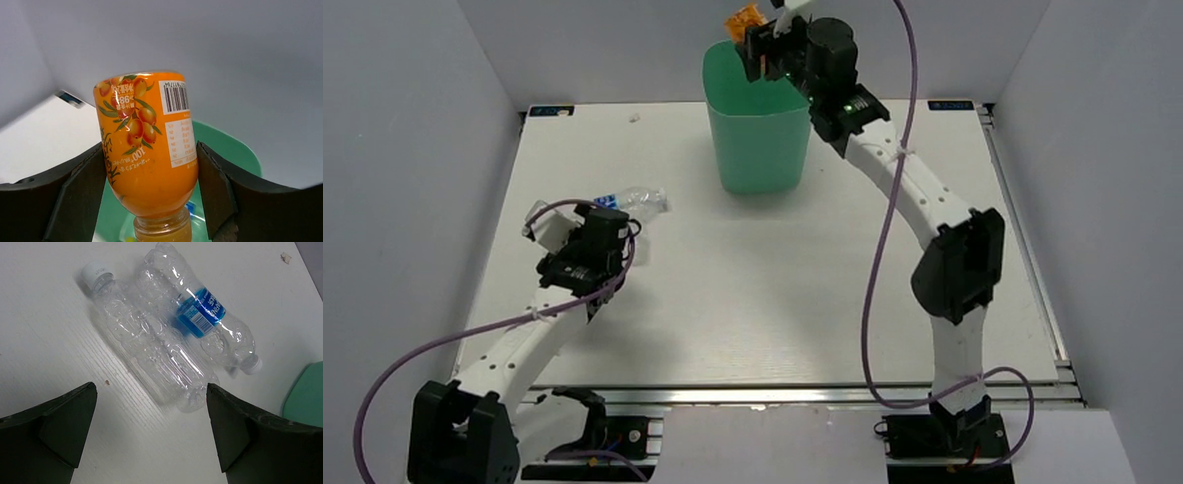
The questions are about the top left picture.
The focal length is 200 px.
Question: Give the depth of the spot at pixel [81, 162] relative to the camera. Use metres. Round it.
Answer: It's roughly 0.10 metres from the lens.

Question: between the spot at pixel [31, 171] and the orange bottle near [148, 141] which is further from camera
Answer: That's the spot at pixel [31, 171].

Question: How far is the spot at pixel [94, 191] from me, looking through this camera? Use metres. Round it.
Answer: Estimated at 0.11 metres.

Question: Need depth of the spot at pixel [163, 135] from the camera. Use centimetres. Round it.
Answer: Roughly 11 centimetres.

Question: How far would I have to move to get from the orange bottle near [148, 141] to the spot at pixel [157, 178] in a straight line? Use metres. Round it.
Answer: approx 0.02 metres

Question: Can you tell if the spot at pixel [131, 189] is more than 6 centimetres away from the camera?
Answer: Yes

